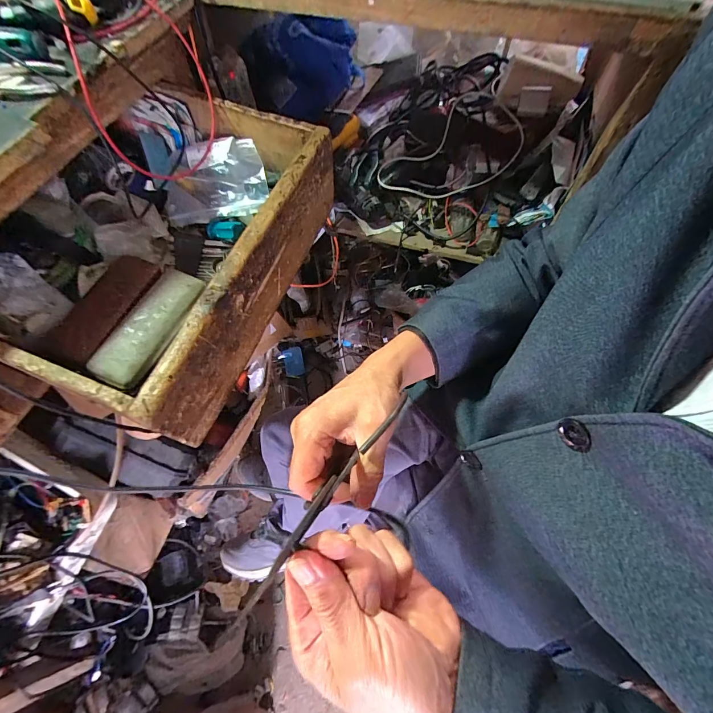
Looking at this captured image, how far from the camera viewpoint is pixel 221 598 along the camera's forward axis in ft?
2.703

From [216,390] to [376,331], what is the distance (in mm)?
700

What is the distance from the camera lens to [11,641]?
2.015 feet

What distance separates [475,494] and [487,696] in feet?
0.540

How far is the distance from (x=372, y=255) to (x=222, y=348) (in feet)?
2.299

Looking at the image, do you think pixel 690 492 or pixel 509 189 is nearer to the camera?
pixel 690 492

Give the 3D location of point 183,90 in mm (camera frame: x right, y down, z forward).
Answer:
(-225, -345, 470)

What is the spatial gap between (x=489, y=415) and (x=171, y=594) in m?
0.887

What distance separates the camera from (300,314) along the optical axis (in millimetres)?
954

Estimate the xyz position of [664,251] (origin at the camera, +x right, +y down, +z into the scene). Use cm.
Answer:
(15.7, -5.3, 18.5)

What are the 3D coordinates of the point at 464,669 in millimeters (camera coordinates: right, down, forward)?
(61, 175, 203)

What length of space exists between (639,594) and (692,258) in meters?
0.173

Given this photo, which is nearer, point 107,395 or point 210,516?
point 107,395

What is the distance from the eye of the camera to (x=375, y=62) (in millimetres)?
850

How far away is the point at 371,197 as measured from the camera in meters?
0.725

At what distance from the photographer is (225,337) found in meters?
0.376

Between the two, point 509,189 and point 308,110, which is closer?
point 509,189

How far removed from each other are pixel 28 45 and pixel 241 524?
93.0 centimetres

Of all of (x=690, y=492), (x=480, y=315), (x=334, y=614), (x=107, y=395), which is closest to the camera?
(x=690, y=492)

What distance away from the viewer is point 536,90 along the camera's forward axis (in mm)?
664

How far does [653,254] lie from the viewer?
188 mm

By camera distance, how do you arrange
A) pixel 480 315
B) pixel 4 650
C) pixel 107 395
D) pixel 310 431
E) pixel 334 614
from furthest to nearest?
pixel 4 650, pixel 480 315, pixel 107 395, pixel 310 431, pixel 334 614

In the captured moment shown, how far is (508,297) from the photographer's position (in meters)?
0.364
